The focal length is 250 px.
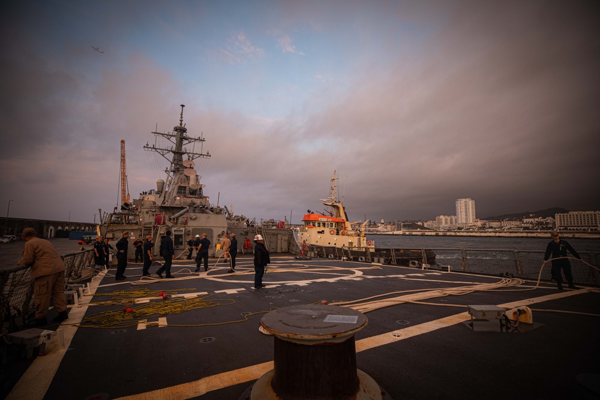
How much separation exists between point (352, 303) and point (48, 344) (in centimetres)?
582

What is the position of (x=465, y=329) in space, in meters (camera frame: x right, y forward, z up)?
(3.09, 4.70, -2.43)

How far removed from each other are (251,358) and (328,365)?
5.70ft

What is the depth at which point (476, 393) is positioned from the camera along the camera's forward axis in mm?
2807

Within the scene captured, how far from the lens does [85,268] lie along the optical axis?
35.2 ft

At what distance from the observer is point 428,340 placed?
4254mm

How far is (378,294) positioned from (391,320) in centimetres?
233

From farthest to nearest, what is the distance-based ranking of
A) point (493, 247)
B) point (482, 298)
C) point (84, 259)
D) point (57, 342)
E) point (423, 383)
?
point (493, 247) → point (84, 259) → point (482, 298) → point (57, 342) → point (423, 383)

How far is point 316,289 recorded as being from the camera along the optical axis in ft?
27.6

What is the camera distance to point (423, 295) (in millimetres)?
7156

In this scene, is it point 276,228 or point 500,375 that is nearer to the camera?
point 500,375

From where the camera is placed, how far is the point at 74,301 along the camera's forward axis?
21.0 feet

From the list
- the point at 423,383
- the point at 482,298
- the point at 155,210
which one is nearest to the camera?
the point at 423,383

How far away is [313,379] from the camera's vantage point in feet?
8.04

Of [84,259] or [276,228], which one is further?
[276,228]

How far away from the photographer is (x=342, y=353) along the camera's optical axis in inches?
98.0

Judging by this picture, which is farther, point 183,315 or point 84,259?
point 84,259

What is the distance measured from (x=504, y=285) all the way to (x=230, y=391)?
31.9 ft

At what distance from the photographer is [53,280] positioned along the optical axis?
494 cm

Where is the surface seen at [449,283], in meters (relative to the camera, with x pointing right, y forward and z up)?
(5.57, 9.34, -3.13)

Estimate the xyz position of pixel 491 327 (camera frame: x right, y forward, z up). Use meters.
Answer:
(3.52, 4.62, -2.36)

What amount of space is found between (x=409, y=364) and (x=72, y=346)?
521 centimetres

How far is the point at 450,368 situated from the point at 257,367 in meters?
2.59
